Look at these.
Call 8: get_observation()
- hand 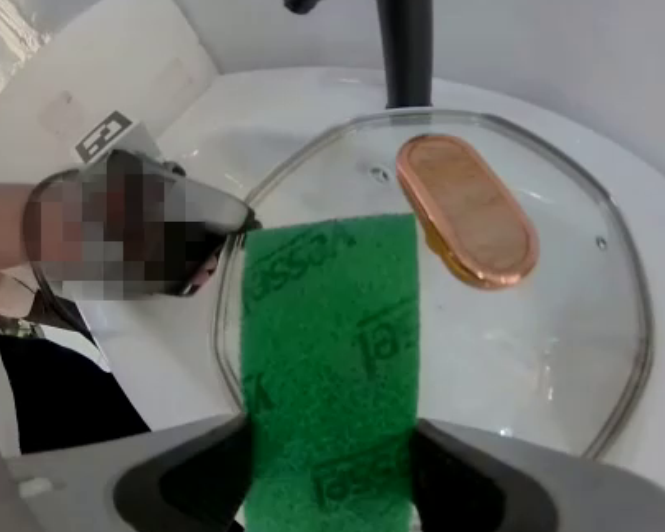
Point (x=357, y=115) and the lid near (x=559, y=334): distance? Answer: 29.6 centimetres
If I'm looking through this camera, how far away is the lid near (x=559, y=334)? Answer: 19.4 centimetres
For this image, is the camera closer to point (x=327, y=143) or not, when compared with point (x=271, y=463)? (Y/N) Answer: N
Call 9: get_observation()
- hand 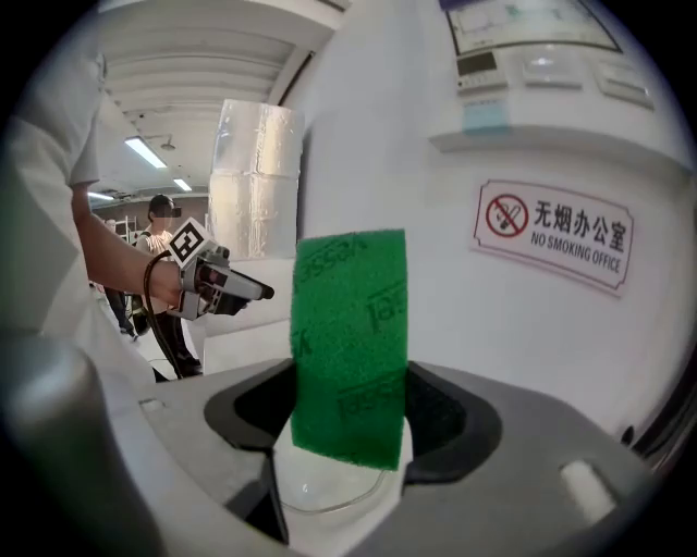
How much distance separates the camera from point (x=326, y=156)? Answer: 54.2 centimetres
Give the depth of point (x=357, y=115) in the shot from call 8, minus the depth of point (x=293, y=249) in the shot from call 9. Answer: -50.7 centimetres
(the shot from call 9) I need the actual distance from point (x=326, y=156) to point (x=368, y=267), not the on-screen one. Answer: 64.9 centimetres
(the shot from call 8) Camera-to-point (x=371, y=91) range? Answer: 24.4 centimetres
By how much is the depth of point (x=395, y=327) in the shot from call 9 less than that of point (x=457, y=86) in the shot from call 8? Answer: 11.7 centimetres
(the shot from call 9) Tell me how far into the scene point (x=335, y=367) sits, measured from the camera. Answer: 10.1 centimetres
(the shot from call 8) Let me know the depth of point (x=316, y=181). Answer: 29.6 centimetres
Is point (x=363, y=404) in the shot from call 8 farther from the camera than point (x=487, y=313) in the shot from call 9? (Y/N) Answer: N
